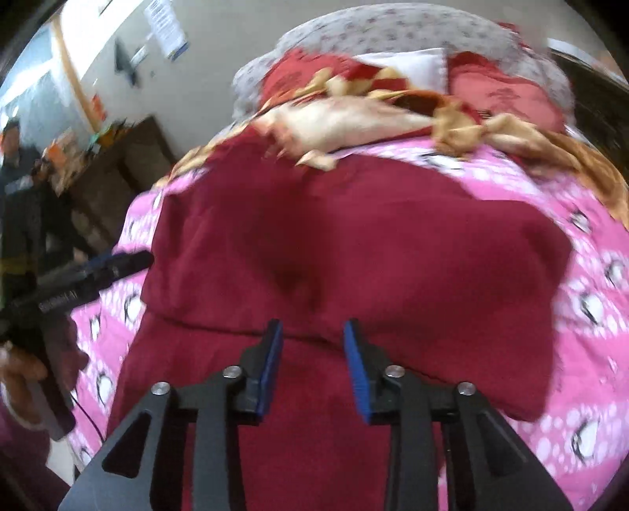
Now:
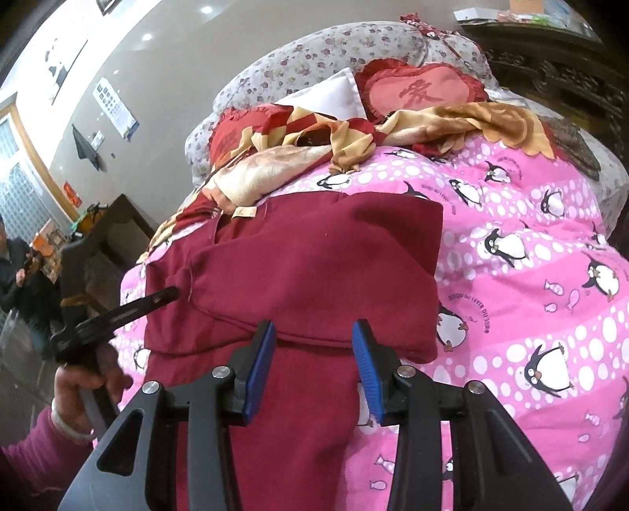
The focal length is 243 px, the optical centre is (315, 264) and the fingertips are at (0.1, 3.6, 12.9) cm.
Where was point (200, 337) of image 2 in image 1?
[217, 310]
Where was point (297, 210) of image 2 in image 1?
[397, 182]
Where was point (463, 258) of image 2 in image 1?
[558, 306]
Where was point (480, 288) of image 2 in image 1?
[564, 343]
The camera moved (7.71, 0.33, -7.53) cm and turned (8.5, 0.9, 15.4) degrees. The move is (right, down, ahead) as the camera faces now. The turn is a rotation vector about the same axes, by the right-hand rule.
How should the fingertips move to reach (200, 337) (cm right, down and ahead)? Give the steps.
In image 1: (217, 310)
Lens distortion: too large to triangulate
Depth ≈ 26.5 cm
Right of the camera ≈ -14.1 cm
Down from the camera ≈ 9.0 cm
Offset = (right, down, depth) − fingertips = (-14.1, 9.0, 26.5) − (0.1, 3.6, 12.9) = (-14.2, 5.4, 13.6) cm
Between the fingers? no
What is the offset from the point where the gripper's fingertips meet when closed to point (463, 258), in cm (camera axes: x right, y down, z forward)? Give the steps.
In image 1: (558, 306)
Lens distortion: too large to triangulate
Depth ≈ 20.3 cm
Right of the camera ≈ 14.4 cm
Down from the camera ≈ -0.6 cm
Offset = (right, down, depth) − fingertips = (14.4, -0.6, 20.3) − (0.1, 3.6, 12.9) = (14.3, -4.2, 7.4) cm
Between the fingers? no
